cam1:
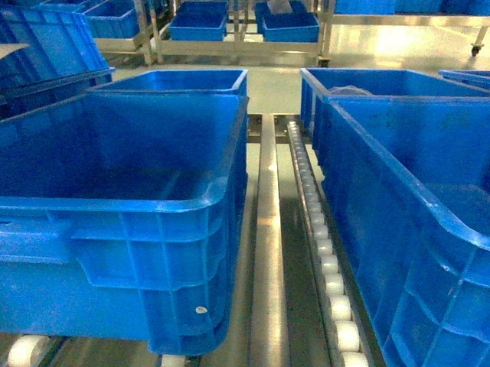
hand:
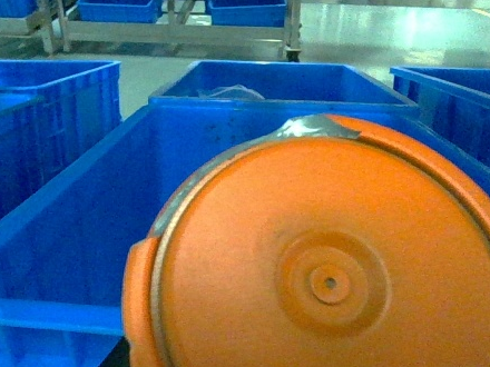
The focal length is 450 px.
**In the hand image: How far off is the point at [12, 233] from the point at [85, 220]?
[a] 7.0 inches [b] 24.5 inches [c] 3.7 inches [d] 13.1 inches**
c

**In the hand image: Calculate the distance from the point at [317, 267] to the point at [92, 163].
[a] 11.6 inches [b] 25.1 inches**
a

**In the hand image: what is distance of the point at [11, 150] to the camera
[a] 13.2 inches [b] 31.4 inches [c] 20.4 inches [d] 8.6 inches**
c

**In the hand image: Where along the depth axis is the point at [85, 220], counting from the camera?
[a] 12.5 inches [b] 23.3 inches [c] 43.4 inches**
a

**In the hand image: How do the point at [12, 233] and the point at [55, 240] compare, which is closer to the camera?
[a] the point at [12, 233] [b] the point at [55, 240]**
a

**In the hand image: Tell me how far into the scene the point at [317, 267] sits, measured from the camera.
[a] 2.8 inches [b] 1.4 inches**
a

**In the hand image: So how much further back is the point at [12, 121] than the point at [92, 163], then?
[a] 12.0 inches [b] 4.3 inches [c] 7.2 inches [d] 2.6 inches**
c

